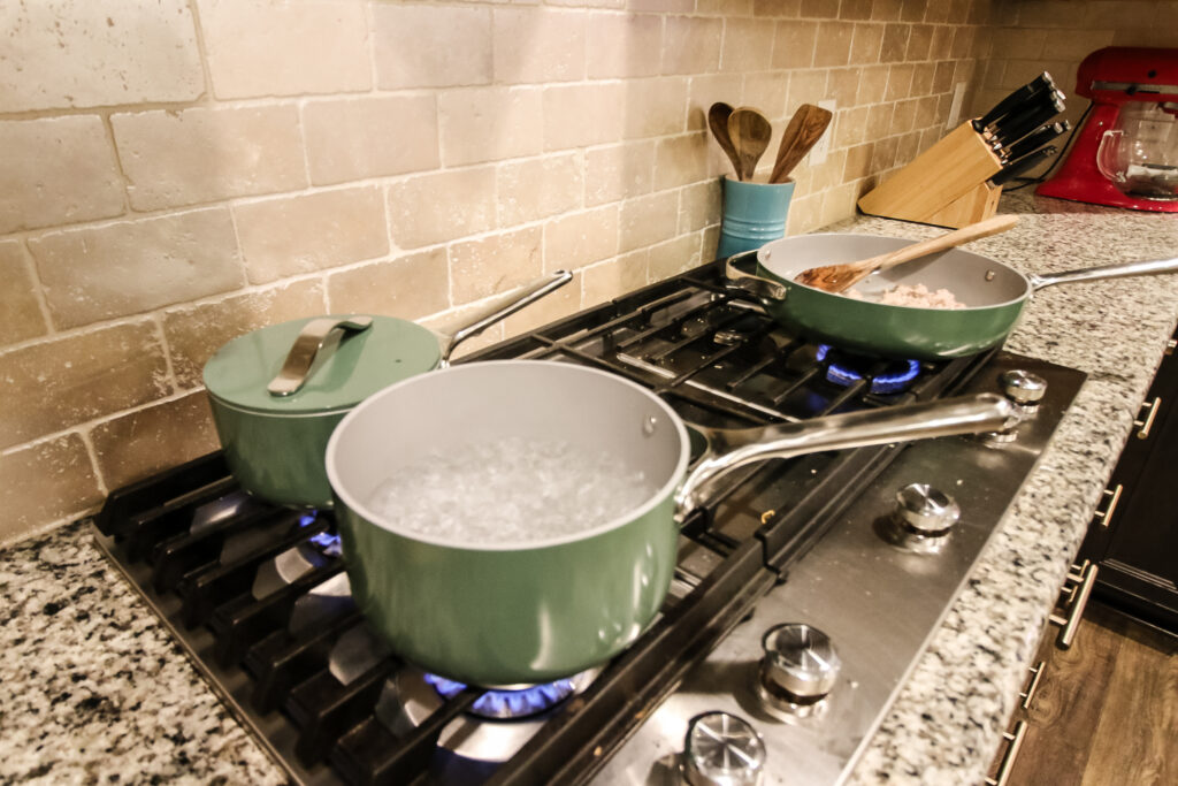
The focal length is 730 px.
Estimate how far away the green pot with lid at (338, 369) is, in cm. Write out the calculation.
Opposite edges: (223, 346), (570, 281)
Physical size parallel to the image plane ≈ 25.2 cm
Size in the image = √((570 − 223)² + (346 − 281)²) = 353 px
Distance from the camera = focal length × physical size ÷ size in the image = 730 × 25.2 ÷ 353 = 52.1 cm
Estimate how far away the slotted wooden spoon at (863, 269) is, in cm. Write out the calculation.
Opposite edges: (799, 283), (1018, 222)
Physical size parallel to the image plane ≈ 27.8 cm
Size in the image = √((1018 − 799)² + (283 − 222)²) = 227 px
Distance from the camera = focal length × physical size ÷ size in the image = 730 × 27.8 ÷ 227 = 89.4 cm
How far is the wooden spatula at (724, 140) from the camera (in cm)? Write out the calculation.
Opposite edges: (729, 104), (737, 179)
Physical size parallel to the image plane ≈ 11.5 cm
Size in the image = √((737 − 729)² + (179 − 104)²) = 75 px
Distance from the camera = focal length × physical size ÷ size in the image = 730 × 11.5 ÷ 75 = 111.9 cm
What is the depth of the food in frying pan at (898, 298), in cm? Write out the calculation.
Opposite edges: (845, 296), (965, 304)
Physical size parallel to the image plane ≈ 13.9 cm
Size in the image = √((965 − 845)² + (304 − 296)²) = 120 px
Distance from the camera = focal length × physical size ÷ size in the image = 730 × 13.9 ÷ 120 = 84.6 cm
